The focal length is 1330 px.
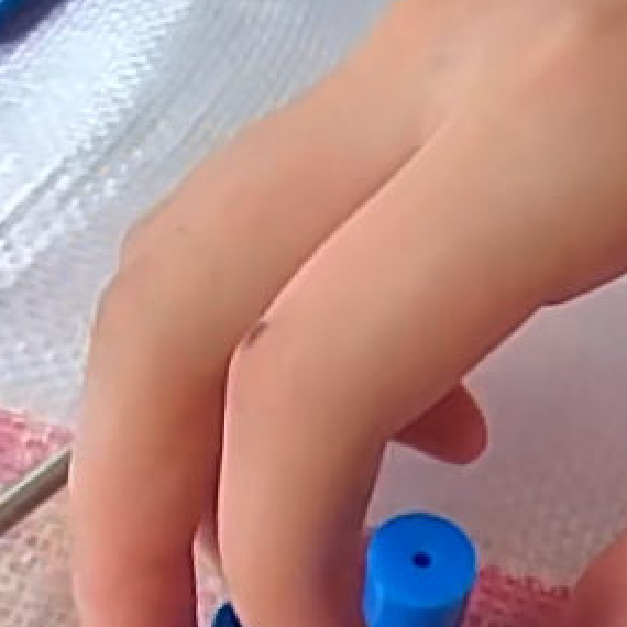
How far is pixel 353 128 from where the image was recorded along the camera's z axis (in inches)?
5.12

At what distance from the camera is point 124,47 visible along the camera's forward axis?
0.778ft

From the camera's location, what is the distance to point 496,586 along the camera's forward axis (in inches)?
6.58

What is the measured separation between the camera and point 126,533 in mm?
139

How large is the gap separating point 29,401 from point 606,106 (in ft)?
0.320

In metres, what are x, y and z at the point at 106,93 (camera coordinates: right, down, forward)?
(-0.036, -0.038, 0.228)

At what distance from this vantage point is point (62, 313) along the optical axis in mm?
194

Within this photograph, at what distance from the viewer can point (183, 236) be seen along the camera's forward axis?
0.440 feet

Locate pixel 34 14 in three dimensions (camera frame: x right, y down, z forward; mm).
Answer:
(-51, -55, 242)

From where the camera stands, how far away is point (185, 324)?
13.3cm

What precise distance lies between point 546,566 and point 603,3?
0.260ft

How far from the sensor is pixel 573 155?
0.115 m

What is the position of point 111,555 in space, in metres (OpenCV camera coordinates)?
(-0.021, 0.025, 0.140)

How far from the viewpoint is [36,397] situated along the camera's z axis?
0.183 meters
